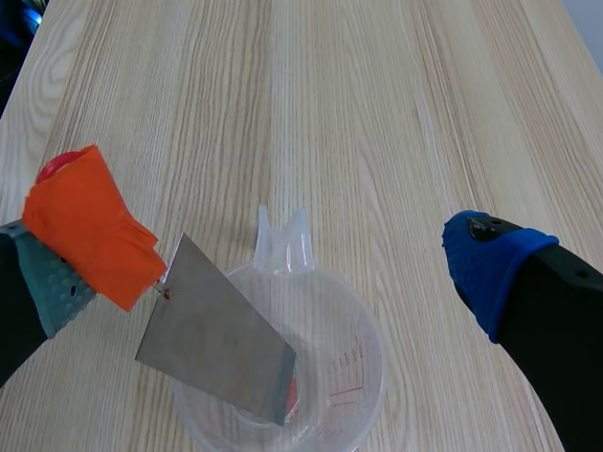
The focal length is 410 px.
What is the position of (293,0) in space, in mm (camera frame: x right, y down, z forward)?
(-8, -239, 425)

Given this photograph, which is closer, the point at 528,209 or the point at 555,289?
the point at 555,289

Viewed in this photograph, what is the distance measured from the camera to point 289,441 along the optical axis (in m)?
0.238

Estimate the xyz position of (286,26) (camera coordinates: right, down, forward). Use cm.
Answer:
(-1.5, -20.0, 40.3)

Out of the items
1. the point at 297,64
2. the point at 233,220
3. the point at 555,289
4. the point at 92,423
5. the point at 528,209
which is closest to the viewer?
the point at 555,289

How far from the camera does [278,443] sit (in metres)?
0.237

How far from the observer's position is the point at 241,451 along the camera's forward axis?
0.232m

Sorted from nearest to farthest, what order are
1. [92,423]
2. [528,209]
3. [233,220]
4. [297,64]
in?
[92,423] → [233,220] → [528,209] → [297,64]

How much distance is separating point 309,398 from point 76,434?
128mm

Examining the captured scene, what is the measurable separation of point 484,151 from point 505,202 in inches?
2.17

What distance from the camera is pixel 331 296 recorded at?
20.3 cm

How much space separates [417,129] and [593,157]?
0.189 metres

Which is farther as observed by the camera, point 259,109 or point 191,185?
point 259,109

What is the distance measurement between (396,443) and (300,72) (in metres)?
0.308

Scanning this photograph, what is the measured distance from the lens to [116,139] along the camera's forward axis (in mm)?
311

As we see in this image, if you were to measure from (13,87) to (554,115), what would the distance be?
0.497 m

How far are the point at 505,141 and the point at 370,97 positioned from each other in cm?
13.7

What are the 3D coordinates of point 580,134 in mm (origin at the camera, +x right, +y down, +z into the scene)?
(288, -95, 407)

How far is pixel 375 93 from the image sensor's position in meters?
0.381

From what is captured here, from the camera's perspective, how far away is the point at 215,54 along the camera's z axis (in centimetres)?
36.9

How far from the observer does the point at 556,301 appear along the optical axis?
0.074 m

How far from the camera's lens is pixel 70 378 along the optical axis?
0.235 metres
